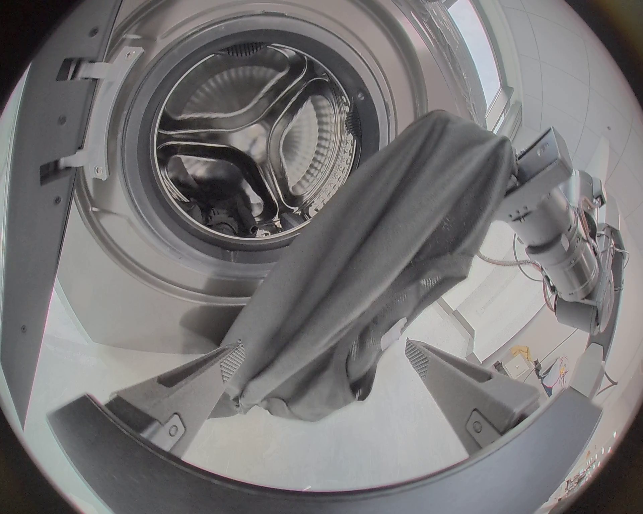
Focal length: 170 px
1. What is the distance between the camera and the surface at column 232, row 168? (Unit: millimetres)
390 millimetres, roughly.
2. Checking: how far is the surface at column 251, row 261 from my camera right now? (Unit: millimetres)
About 257 millimetres from the camera.
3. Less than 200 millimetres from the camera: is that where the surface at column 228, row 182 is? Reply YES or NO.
NO
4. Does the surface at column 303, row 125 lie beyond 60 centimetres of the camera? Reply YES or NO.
NO
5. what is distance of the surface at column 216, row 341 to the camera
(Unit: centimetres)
It's about 33.9 centimetres away.
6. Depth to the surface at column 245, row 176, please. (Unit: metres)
The surface at column 245, row 176 sits about 0.416 metres away.
